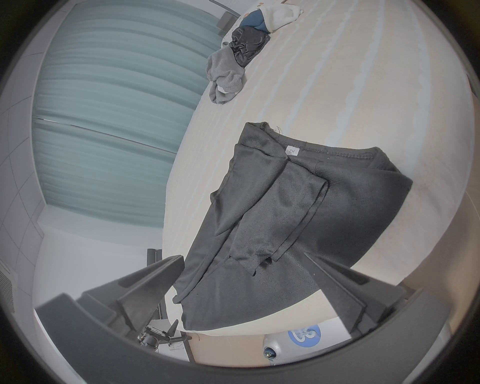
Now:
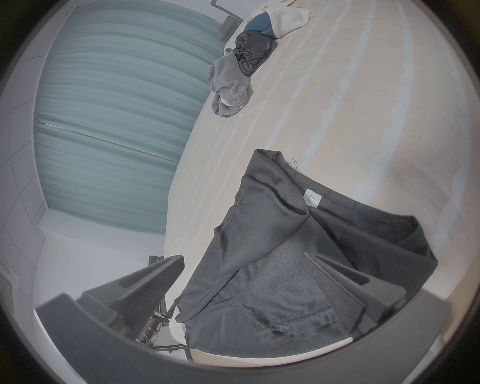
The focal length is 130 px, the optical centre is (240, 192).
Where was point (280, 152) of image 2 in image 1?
[266, 123]
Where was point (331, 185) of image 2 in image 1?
[306, 139]
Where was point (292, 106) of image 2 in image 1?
[278, 87]
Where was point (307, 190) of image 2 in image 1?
[288, 147]
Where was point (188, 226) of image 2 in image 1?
[186, 207]
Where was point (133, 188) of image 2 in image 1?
[131, 181]
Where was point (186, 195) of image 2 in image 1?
[184, 180]
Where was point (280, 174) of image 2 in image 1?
[266, 137]
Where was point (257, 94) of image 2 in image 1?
[250, 81]
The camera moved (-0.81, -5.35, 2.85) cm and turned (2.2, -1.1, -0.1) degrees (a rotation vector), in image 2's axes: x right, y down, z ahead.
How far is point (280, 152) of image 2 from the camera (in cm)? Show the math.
Same point in image 1: (266, 123)
Lens distortion: too large to triangulate
Estimated depth ≈ 18.2 cm
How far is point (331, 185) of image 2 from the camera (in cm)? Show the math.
Same point in image 1: (306, 139)
Lens distortion: too large to triangulate
Estimated depth ≈ 11.7 cm
